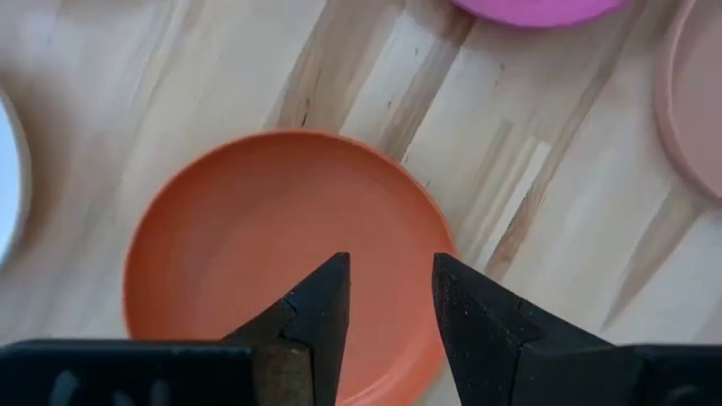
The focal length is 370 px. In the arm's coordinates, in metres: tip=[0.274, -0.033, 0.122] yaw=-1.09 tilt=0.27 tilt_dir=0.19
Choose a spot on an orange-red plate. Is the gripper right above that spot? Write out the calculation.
Orange-red plate: pixel (282, 248)
Going straight down, the gripper lands at: (363, 218)
Offset right in the picture ~ -0.053 m
Offset up in the picture ~ -0.020 m
Picture right, in the arm's axes = (cos(yaw), sin(yaw)) = (cos(-1.09), sin(-1.09)) = (0.462, -0.887)
Picture up, in the arm's axes = (-sin(yaw), cos(yaw)) = (0.887, 0.462)
Move = offset right * picture right + offset up * picture up = -0.053 * (0.462, -0.887) + (-0.020) * (0.887, 0.462) = (-0.042, 0.038) m
New position = tip + move = (0.274, -0.033) + (-0.042, 0.038) = (0.232, 0.005) m
Length of the move = sqrt((-0.042)**2 + 0.038**2) = 0.057 m
Lined up (within 0.02 m)? 0.057 >= 0.02, so no
